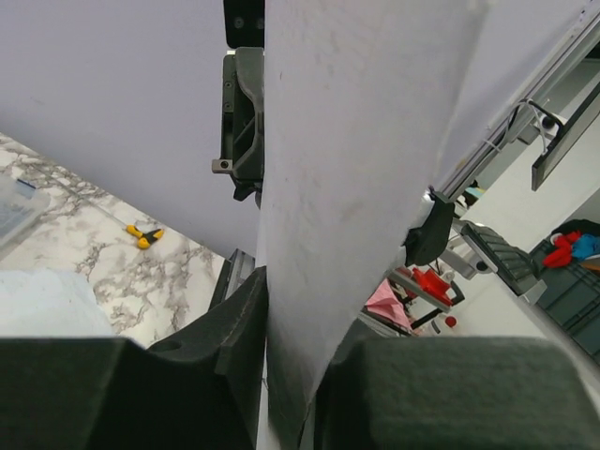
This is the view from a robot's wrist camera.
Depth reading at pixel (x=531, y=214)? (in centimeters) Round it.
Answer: 287
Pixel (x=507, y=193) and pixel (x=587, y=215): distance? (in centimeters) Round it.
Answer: 76
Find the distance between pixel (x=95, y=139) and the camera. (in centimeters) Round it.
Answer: 73
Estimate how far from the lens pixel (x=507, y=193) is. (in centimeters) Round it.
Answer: 321
